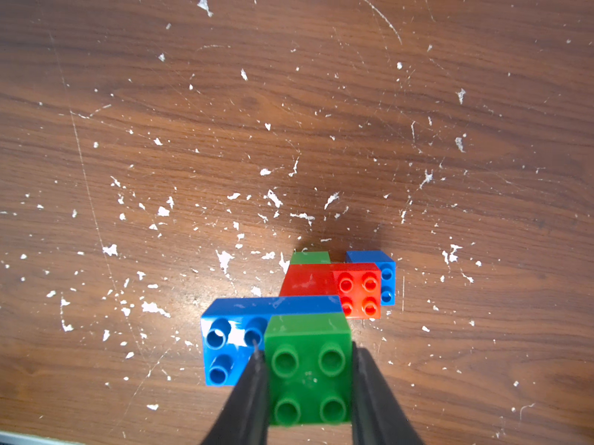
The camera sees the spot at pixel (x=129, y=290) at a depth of twenty-three centimetres.
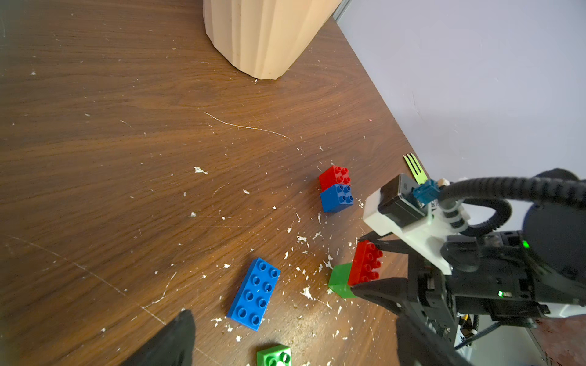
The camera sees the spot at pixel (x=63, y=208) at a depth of eighteen centimetres.
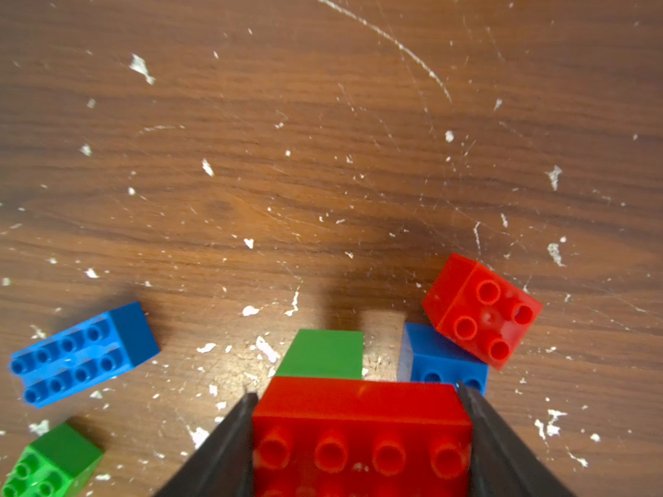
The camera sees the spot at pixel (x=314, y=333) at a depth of thirteen centimetres.
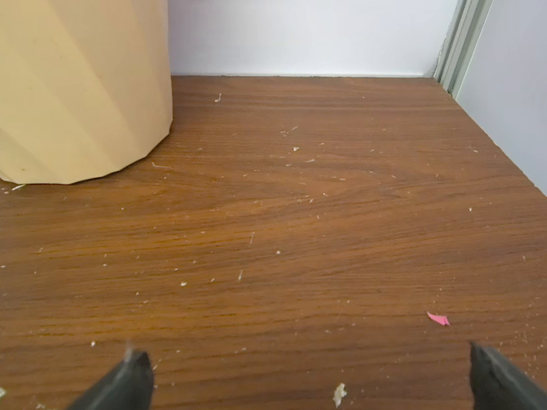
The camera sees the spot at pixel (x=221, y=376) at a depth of eighteen centimetres.
